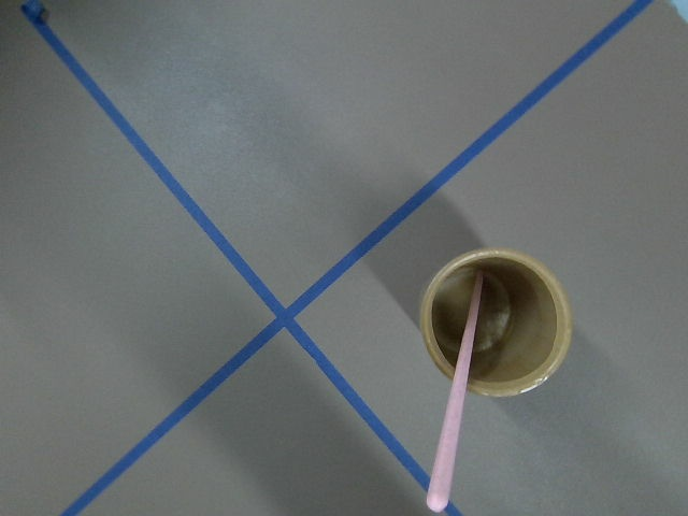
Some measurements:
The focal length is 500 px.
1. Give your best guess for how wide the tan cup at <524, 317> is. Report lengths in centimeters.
7.9cm
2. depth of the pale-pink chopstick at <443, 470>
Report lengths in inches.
8.1in
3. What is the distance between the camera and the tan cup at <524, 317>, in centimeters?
34.3cm
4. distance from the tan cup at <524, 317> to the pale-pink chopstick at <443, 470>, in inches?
6.6in
